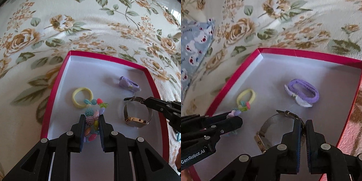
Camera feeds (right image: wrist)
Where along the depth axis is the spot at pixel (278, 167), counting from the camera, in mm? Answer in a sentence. Measured from the camera, the spot at pixel (278, 167) is 67mm away.
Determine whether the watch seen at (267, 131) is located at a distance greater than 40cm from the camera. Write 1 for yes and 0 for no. 0
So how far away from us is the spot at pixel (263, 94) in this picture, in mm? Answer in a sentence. The spot at pixel (263, 94) appears at a camera distance of 208mm.
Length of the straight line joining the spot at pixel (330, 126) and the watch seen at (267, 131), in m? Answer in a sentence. The distance from the spot at pixel (330, 126) to the watch seen at (267, 131) is 0.083m.
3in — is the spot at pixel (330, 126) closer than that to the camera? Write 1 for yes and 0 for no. 0
